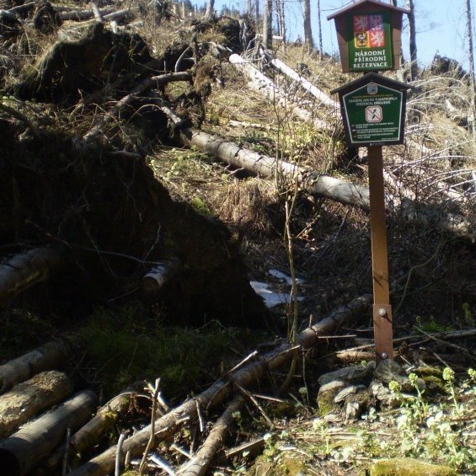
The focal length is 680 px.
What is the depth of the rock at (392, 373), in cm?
505.1
